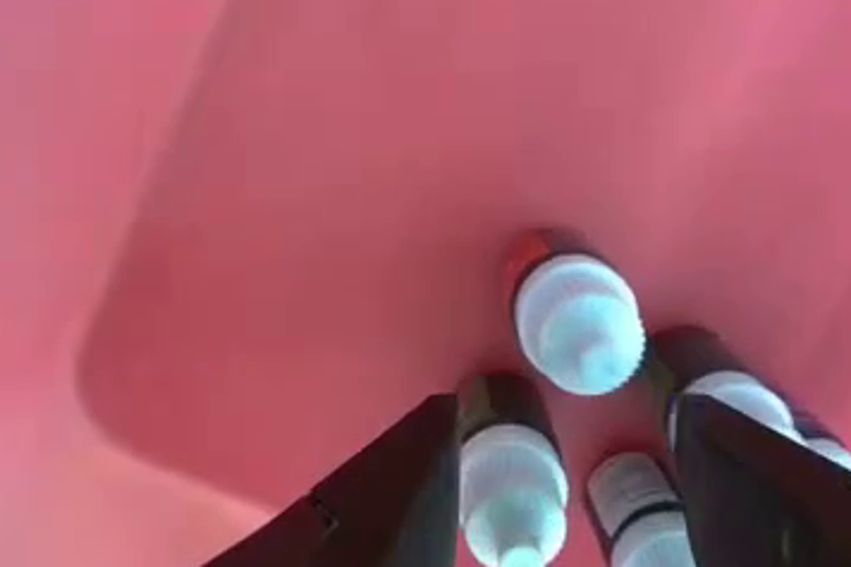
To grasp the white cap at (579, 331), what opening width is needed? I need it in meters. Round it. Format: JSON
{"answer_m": 0.02}
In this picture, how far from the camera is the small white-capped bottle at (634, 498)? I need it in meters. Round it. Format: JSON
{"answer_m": 0.14}
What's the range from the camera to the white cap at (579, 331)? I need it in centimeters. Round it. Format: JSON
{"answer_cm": 10}
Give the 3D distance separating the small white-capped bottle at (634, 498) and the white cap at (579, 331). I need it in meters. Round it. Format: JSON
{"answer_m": 0.05}
